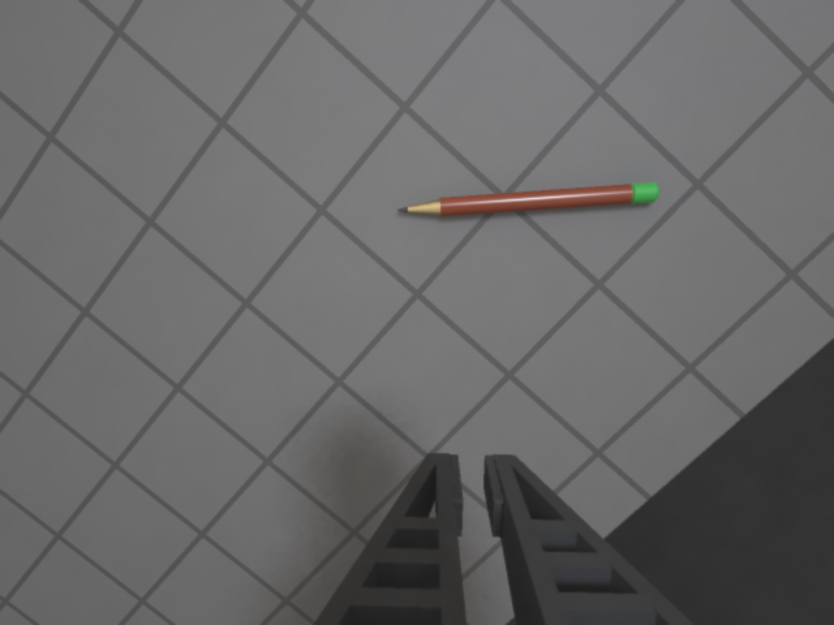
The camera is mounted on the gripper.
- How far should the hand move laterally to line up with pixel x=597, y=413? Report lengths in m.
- 0.069 m right
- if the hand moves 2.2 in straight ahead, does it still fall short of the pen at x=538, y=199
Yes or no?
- yes
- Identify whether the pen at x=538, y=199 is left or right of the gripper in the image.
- right
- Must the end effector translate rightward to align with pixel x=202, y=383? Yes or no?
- no
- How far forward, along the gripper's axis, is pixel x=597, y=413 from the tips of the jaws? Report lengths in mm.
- 118 mm
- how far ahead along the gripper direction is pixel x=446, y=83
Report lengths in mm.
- 127 mm
